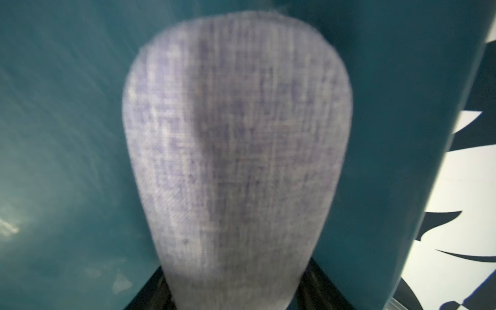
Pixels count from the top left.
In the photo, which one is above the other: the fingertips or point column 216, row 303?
The fingertips appear above point column 216, row 303 in the photo.
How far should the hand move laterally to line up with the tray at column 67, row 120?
5.2 cm left, roughly.
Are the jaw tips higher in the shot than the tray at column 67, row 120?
No.
